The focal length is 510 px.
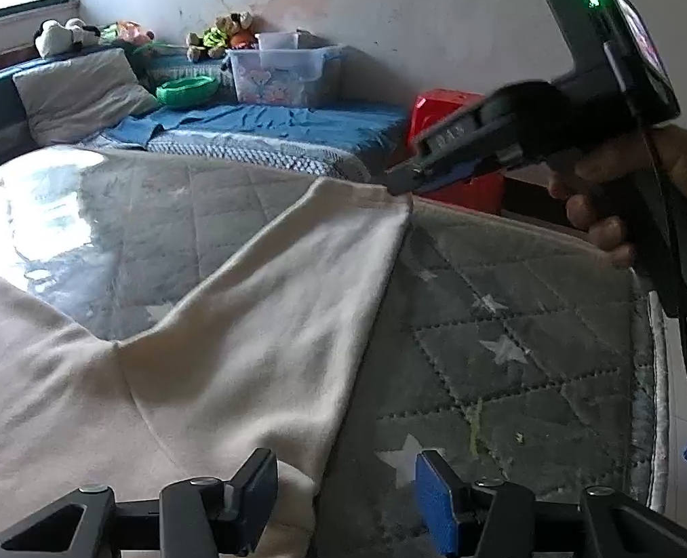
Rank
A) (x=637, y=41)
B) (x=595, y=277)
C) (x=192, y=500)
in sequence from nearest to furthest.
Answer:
(x=192, y=500), (x=637, y=41), (x=595, y=277)

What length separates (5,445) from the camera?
17.2 cm

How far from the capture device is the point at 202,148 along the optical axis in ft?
5.382

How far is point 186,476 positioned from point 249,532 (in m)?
0.080

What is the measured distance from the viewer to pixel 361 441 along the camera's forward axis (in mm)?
190

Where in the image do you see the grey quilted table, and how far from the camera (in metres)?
[514,303], 0.277 metres

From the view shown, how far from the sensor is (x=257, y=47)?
6.397 ft

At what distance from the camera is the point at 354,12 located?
1.908 m

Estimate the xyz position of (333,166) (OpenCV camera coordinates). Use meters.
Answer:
(-0.030, -0.338, 1.482)

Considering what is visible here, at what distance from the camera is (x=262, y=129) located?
1688 millimetres

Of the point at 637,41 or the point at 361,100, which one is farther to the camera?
the point at 361,100

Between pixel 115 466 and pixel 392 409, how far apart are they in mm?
116

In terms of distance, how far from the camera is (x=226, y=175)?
1.485 feet

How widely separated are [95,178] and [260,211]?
0.210 metres

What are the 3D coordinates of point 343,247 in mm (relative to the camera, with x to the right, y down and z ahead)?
(0, -20, 321)

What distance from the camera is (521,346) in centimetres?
24.4

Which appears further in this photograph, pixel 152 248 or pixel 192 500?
pixel 152 248

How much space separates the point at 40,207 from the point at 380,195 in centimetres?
30.8

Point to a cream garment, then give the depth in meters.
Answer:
(5,405), 0.192 meters
